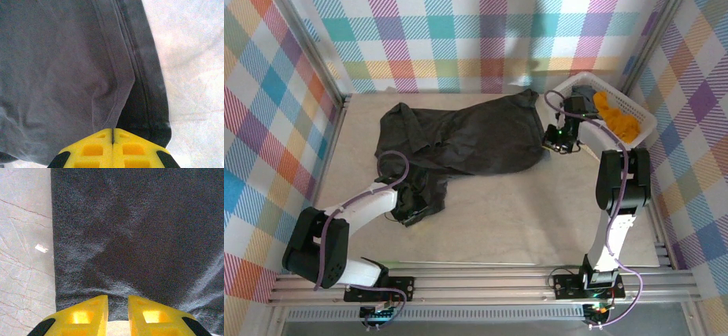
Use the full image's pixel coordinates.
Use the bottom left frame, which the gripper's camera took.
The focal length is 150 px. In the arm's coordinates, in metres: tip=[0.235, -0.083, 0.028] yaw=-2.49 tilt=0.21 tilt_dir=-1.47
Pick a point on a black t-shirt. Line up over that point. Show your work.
Black t-shirt: at (149, 232)
Going straight down, the gripper lands at: (116, 295)
Error right in the picture ≈ 0.020 m
Error up in the picture ≈ 0.044 m
Picture right, in the arm's axes = (cos(yaw), sin(yaw)) = (cos(-2.49), sin(-2.49)) = (-0.795, -0.606)
Picture up, in the arm's axes = (-sin(yaw), cos(yaw)) = (0.606, -0.795)
Move = error right · picture right + error up · picture up = 0.020 · (-0.795, -0.606) + 0.044 · (0.606, -0.795) = (0.011, -0.047) m
Target = tip + move = (0.235, -0.083) + (0.011, -0.047) = (0.246, -0.130) m
Length of the move = √(0.011² + (-0.047)²) = 0.048 m
Lined up before the move (within 0.02 m)? 0.048 ≥ 0.02, so no
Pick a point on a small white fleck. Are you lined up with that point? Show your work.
Small white fleck: at (41, 248)
Going straight down, the gripper lands at: (116, 295)
Error right in the picture ≈ -0.047 m
Error up in the picture ≈ 0.034 m
Picture right, in the arm's axes = (cos(yaw), sin(yaw)) = (cos(-2.49), sin(-2.49)) = (-0.795, -0.606)
Picture up, in the arm's axes = (-sin(yaw), cos(yaw)) = (0.606, -0.795)
Move = error right · picture right + error up · picture up = -0.047 · (-0.795, -0.606) + 0.034 · (0.606, -0.795) = (0.058, 0.001) m
Target = tip + move = (0.235, -0.083) + (0.058, 0.001) = (0.293, -0.082) m
Length of the move = √(0.058² + 0.001²) = 0.058 m
Lined up (within 0.02 m)? 0.058 ≥ 0.02, so no
